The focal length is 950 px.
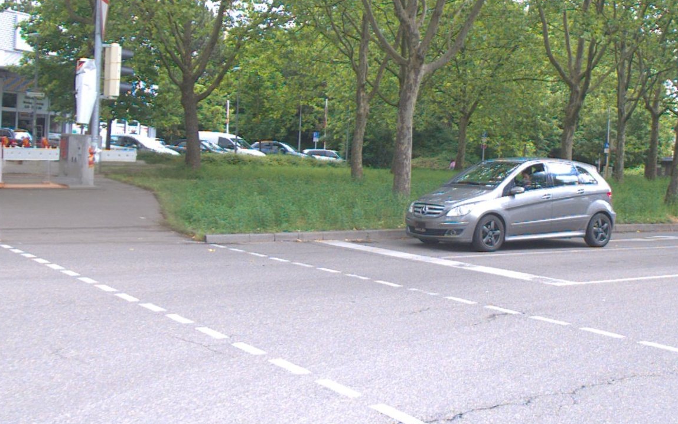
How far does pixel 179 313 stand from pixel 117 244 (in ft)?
23.3

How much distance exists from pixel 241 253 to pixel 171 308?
5423 mm

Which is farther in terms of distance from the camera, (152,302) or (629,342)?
(152,302)

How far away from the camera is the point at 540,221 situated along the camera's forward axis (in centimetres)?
1694

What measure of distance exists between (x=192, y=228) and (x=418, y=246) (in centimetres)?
403

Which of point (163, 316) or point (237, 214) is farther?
point (237, 214)

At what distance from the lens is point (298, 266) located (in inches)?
523

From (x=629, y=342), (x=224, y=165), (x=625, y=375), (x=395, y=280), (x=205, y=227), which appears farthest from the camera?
(x=224, y=165)

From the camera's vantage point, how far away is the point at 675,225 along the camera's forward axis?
2306 centimetres

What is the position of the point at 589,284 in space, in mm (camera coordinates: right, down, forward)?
(3185, 887, 12095)

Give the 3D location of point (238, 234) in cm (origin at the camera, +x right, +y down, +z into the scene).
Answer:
(-174, 36, 1667)

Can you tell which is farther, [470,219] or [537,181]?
[537,181]

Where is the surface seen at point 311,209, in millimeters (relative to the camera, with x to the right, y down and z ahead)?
(-541, -53, 18848)

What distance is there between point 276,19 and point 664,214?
705 inches

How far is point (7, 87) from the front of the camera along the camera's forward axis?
55485 millimetres

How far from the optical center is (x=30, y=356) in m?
7.03

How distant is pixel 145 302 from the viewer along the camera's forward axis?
9.71 m

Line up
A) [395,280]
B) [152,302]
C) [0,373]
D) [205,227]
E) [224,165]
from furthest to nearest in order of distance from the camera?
[224,165] > [205,227] > [395,280] > [152,302] > [0,373]

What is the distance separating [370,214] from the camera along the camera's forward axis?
62.7ft

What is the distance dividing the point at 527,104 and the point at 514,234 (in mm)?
44026

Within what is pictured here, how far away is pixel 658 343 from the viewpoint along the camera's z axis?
827 centimetres

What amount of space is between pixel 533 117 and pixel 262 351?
5179cm

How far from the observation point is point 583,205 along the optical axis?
17433 mm
